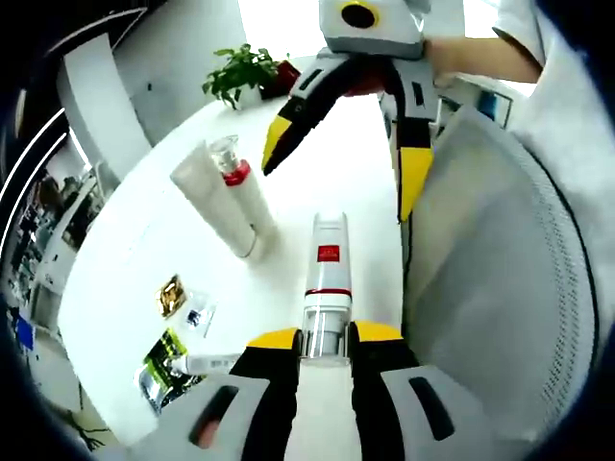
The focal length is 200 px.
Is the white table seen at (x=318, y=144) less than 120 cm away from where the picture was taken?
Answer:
yes
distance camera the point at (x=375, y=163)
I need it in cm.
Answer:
40.0
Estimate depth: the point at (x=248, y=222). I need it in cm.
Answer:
26.7
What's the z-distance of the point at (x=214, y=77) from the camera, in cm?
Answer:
66.2
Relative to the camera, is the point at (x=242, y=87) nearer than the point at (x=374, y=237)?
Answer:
no
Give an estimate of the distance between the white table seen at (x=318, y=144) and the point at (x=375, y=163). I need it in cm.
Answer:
16.0
